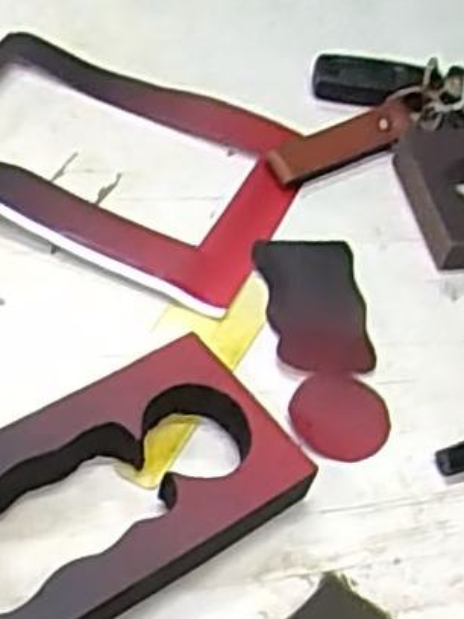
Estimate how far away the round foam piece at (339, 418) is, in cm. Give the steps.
Edges: (288, 418), (390, 418)
Physical size ~ 4.2 cm
Size in pixels = 390 - 288 = 102 px
Focal length ~ 940 px
Distance from the camera = focal length * physical size / size in pixels = 940 * 4.2 / 102 = 38.7 cm
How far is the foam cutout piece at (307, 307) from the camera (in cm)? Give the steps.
Edges: (298, 241), (332, 373)
Physical size ~ 6.1 cm
Size in pixels = sqrt((332 - 298)**2 + (373 - 241)**2) = 136 px
Distance from the camera = focal length * physical size / size in pixels = 940 * 6.1 / 136 = 42.2 cm
